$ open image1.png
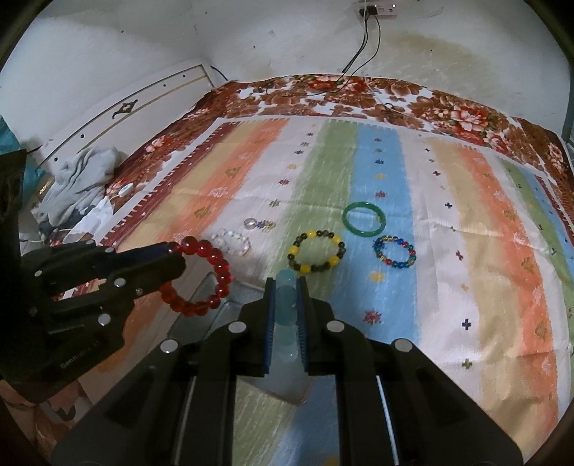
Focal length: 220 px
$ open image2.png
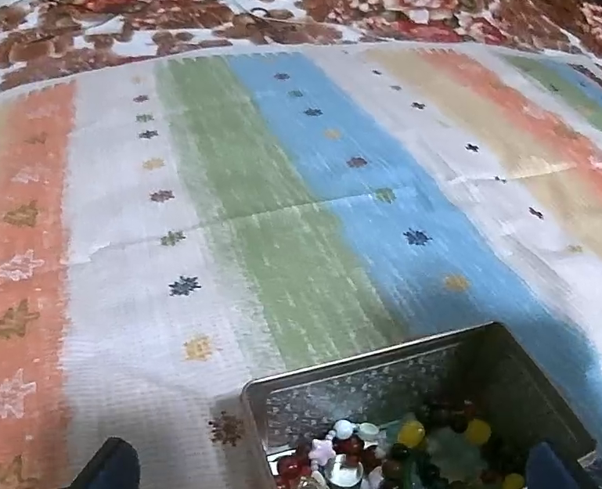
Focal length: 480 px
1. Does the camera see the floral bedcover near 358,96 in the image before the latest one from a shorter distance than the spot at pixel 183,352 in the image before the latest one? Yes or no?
no
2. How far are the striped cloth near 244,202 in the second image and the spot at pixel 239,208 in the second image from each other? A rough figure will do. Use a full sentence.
In the real scene, the striped cloth near 244,202 in the second image and the spot at pixel 239,208 in the second image are separated by 1 centimeter, point to point.
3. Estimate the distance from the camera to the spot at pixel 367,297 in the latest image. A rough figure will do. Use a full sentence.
The estimated depth of the spot at pixel 367,297 in the latest image from the camera is 34 centimeters.
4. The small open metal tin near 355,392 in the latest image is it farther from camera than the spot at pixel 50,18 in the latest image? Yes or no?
no
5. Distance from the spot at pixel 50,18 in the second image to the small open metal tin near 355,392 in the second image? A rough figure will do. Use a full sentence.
The Euclidean distance from the small open metal tin near 355,392 in the second image to the spot at pixel 50,18 in the second image measures 98 centimeters.
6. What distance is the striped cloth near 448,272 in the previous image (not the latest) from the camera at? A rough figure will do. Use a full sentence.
The depth at the striped cloth near 448,272 in the previous image (not the latest) is 26 centimeters.
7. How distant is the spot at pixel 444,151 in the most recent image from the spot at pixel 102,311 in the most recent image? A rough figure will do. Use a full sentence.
A string stretched from the spot at pixel 102,311 in the most recent image to the spot at pixel 444,151 in the most recent image would measure 38 centimeters.
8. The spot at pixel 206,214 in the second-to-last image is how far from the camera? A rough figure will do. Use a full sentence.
The camera's distance to the spot at pixel 206,214 in the second-to-last image comes out to 40 centimeters.
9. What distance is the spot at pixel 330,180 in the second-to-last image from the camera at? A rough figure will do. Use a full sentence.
Along the camera's viewing axis, the spot at pixel 330,180 in the second-to-last image is 43 centimeters out.
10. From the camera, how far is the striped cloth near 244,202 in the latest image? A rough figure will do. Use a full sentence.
The estimated depth of the striped cloth near 244,202 in the latest image from the camera is 42 centimeters.
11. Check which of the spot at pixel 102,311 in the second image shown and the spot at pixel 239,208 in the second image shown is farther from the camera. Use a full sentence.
Of the two, the spot at pixel 102,311 in the second image shown and the spot at pixel 239,208 in the second image shown, the farther is the spot at pixel 239,208 in the second image shown.
